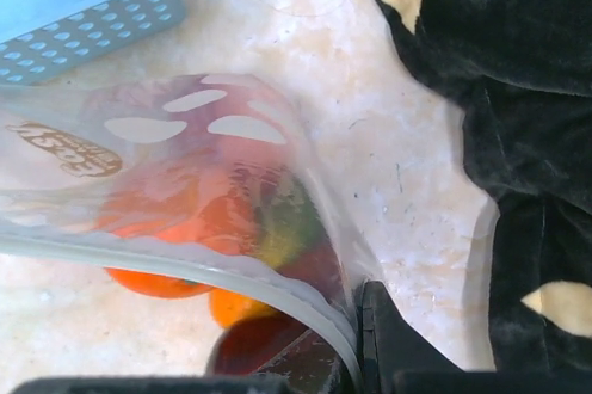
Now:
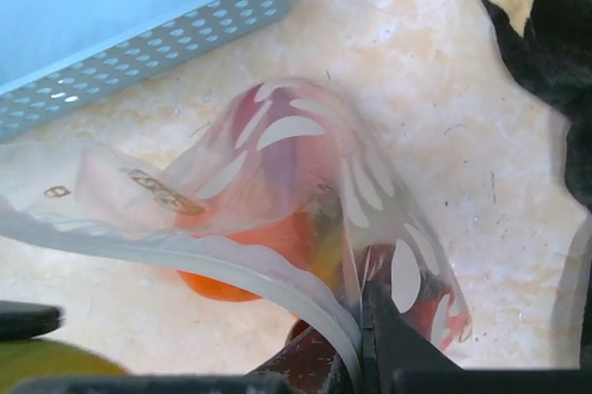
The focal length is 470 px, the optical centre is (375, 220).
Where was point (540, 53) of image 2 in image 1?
[430, 48]
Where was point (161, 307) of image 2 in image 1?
[65, 322]
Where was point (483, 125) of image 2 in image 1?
[386, 119]
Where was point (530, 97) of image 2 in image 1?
[427, 91]
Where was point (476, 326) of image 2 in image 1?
hidden
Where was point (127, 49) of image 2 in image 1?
[5, 53]
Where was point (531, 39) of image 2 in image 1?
[422, 36]
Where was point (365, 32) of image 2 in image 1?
[265, 33]
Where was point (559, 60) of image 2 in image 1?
[448, 54]
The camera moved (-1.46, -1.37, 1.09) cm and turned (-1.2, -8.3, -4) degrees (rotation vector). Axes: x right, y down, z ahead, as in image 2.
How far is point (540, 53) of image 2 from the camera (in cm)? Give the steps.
Match in image 1: (430, 48)
Lens distortion: small
With the camera's turn undone = (430, 48) rotated by (1.2, 8.3, 4) degrees = (514, 38)
Parallax in x = 514 - 540 = -26 px
Pixels from centre = 514 - 375 = 139 px
Depth = (focal length × move right - pixels from centre × move ahead) / parallax = (470 × (-1.46) - 139 × 1.09) / (-26) = (-686.2 - 151.51) / (-26) = -837.71 / (-26) = 32.2 cm
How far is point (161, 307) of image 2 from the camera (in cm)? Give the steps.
Match in image 1: (65, 322)
Lens distortion: small
With the camera's turn undone = (65, 322) rotated by (1.2, 8.3, 4) degrees = (150, 286)
Parallax in y = 286 - 307 = -21 px
Pixels from centre = 286 - 220 = 66 px
Depth = (focal length × move down - pixels from centre × move ahead) / parallax = (470 × (-1.37) - 66 × 1.09) / (-21) = (-643.9 - 71.94) / (-21) = -715.84 / (-21) = 34.1 cm
